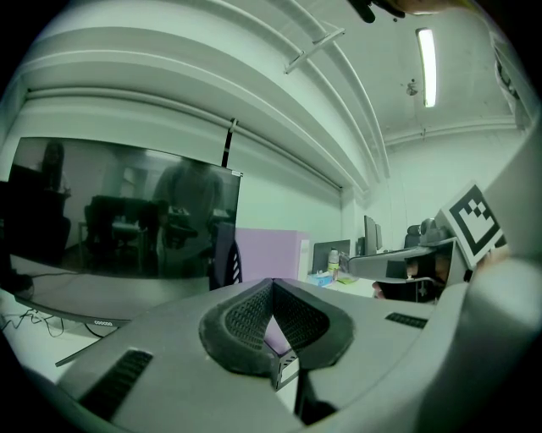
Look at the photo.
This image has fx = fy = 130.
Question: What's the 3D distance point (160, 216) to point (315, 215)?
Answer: ~1302 mm

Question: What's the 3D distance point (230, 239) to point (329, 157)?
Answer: ~1352 mm

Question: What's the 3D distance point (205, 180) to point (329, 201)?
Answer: ~1600 mm

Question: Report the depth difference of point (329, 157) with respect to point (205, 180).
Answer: ~971 mm

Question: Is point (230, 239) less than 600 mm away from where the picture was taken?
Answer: yep

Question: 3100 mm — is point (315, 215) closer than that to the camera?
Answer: yep

